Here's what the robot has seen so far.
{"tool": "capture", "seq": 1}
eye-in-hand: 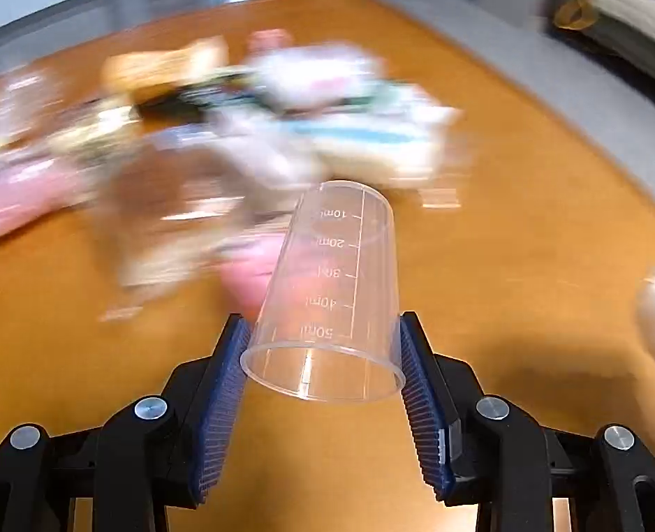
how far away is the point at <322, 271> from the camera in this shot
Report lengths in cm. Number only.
11.4

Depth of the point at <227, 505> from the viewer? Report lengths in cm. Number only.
17.1

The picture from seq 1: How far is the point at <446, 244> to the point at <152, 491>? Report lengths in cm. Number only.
23.9

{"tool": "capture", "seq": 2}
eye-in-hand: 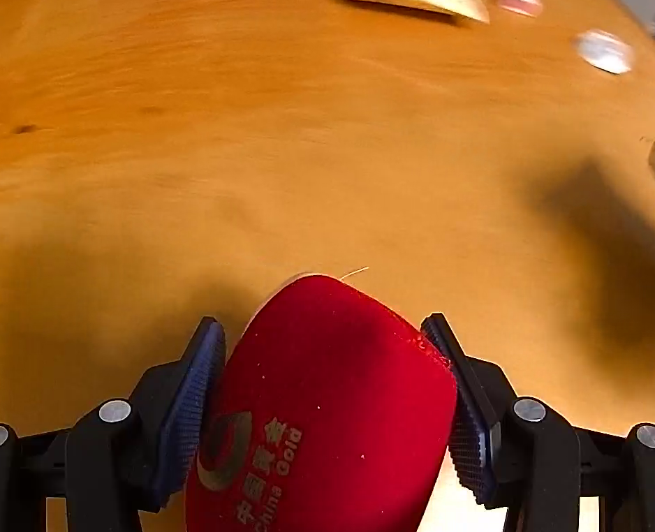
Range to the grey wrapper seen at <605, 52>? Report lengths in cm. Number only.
26.7

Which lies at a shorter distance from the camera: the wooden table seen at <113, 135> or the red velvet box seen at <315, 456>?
red velvet box

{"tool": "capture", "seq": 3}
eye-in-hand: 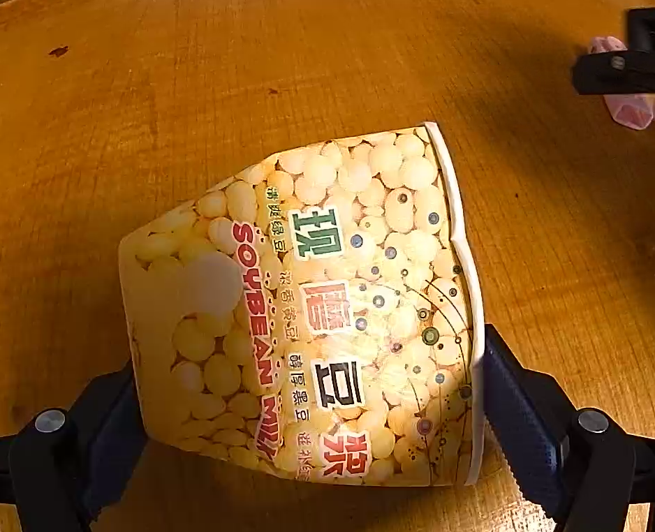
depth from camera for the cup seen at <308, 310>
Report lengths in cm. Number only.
8.8

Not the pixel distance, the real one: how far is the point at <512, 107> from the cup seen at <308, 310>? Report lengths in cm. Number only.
16.3

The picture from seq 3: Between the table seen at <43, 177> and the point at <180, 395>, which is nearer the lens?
point at <180, 395>

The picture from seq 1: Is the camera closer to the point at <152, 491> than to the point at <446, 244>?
yes

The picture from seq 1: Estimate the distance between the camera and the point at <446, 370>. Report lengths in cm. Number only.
9.0

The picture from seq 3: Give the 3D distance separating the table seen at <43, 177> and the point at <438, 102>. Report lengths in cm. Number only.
18.5

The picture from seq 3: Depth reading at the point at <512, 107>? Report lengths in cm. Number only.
18.9

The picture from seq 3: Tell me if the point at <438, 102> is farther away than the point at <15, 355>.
yes

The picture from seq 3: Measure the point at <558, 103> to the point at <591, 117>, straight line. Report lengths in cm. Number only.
2.1

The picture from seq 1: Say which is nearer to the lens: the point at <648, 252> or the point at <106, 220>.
point at <106, 220>

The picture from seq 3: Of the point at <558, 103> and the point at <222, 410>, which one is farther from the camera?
point at <558, 103>

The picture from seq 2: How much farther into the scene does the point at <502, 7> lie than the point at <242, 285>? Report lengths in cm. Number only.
12.9

